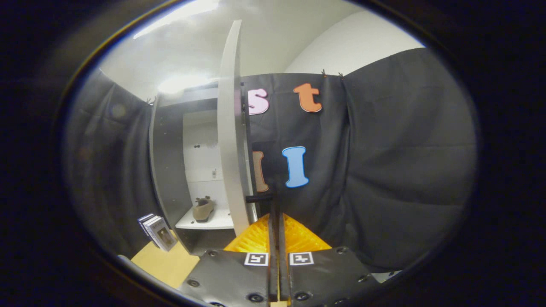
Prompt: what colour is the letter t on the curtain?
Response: the letter t is orange.

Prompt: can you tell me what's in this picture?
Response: it's a fisheye view from a gripper facing an open cabinet with a grey-brown object inside, with dark curtains and some colourful letters around it.

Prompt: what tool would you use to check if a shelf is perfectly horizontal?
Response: a spirit level

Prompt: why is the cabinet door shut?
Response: it's not shut, the cabinet door is standing open.

Prompt: Estimate depth: the shoe cabinet located at (168, 170).
Response: Roughly 17.8 inches

Prompt: Please tell me the depth of point (321, 184) as seen from the camera.
Response: Roughly 33.9 inches

